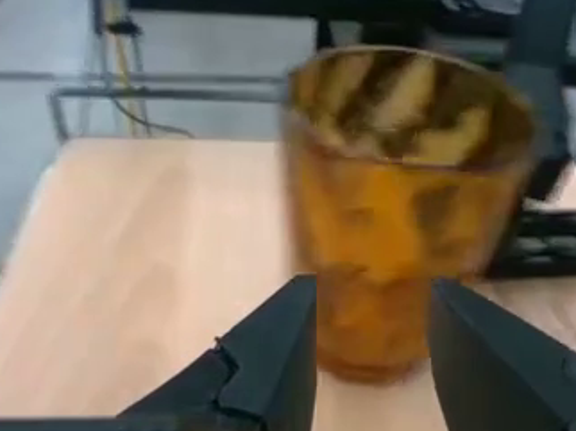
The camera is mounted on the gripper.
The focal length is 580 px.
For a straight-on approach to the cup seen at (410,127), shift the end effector 2.4 cm right and 0.4 cm up.
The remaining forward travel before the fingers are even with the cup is 12.9 cm.
